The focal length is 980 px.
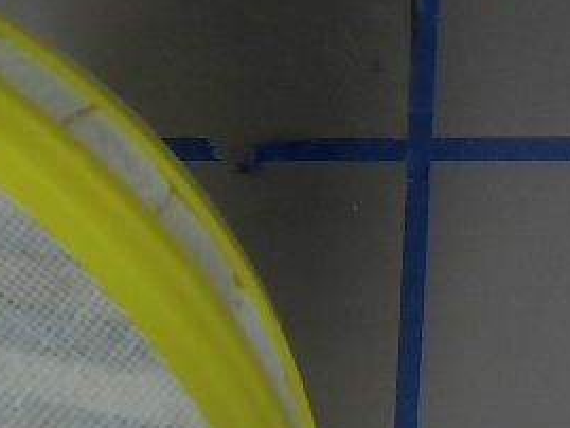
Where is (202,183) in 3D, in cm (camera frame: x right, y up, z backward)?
(-3.4, 1.3, -40.5)

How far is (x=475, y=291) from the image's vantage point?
41.8 centimetres

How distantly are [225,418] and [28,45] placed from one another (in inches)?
2.34

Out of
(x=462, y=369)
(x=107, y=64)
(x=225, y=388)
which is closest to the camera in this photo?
(x=225, y=388)

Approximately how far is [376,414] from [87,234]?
1.082 feet

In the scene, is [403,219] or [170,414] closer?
[170,414]

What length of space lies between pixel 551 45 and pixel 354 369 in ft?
0.513

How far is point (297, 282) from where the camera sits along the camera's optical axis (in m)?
0.414

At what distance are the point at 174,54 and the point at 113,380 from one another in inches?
10.24

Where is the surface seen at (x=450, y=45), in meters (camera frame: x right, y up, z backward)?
(0.066, 0.067, -0.401)

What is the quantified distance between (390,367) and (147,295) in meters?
0.318

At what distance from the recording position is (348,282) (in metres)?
0.415

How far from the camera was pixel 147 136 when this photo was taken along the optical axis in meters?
0.145

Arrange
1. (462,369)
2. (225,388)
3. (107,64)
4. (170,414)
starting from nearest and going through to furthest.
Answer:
(225,388)
(170,414)
(107,64)
(462,369)

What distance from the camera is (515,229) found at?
0.414 meters

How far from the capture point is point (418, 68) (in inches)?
15.81

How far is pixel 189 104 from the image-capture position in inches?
15.74

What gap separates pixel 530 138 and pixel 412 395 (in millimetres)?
120

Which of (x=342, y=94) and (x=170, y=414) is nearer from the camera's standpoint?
(x=170, y=414)

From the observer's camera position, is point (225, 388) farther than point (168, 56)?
No

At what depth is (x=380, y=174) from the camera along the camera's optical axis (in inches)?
16.06

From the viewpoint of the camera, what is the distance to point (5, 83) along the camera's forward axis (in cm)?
11.7

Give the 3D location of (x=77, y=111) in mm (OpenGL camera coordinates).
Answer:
(-27, 13, -128)
